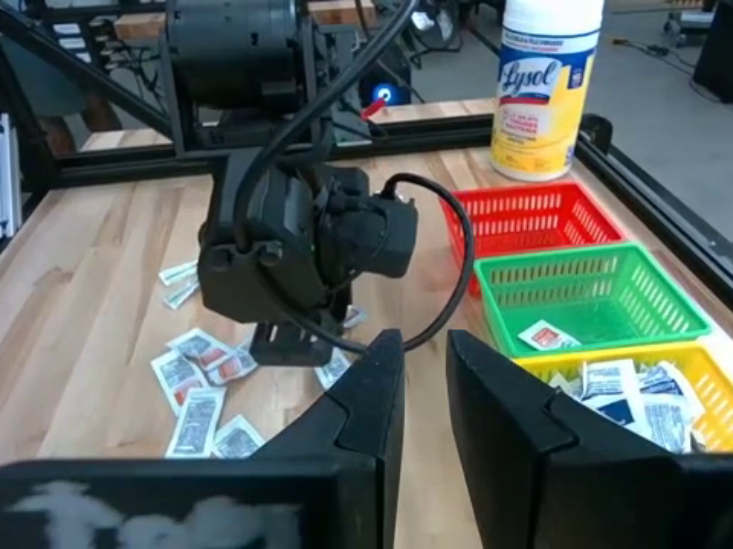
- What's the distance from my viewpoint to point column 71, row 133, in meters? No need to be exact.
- 0.80 meters
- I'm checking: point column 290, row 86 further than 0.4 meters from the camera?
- No
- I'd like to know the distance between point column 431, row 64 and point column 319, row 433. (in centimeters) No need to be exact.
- 387 centimeters
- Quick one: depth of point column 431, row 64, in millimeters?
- 3579 millimeters
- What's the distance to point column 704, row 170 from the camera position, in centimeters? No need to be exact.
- 235 centimeters
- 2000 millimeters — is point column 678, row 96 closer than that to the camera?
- No
